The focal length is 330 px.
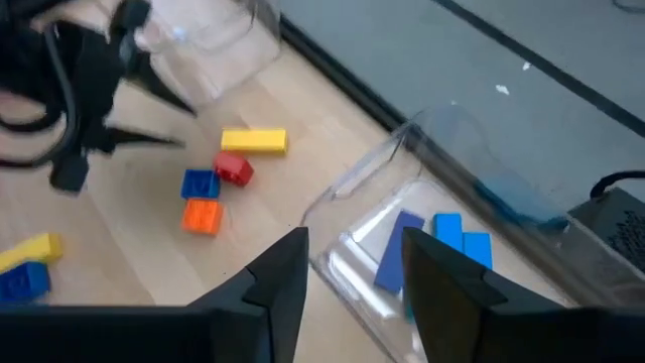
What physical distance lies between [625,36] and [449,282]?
1.996 metres

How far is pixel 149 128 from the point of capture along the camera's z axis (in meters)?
0.396

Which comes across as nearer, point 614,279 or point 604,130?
point 614,279

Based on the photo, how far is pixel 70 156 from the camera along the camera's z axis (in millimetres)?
271

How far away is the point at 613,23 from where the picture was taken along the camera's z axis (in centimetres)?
146.4

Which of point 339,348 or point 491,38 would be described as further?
point 491,38

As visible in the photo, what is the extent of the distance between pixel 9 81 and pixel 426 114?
1.215 ft

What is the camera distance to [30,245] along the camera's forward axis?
332 millimetres

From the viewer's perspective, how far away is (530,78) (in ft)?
4.530

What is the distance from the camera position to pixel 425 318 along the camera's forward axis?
0.278ft

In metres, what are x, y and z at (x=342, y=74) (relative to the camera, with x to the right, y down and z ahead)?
(0.021, -0.130, 0.389)

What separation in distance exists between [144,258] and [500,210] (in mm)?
360

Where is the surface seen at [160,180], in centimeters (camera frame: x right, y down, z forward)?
(-18.5, -0.2, 36.7)

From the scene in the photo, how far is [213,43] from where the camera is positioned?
440 millimetres

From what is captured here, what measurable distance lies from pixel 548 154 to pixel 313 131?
1226mm

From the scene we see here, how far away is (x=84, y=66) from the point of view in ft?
0.790

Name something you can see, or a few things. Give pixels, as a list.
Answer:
- clear tray (352, 192)

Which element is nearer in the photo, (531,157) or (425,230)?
(425,230)
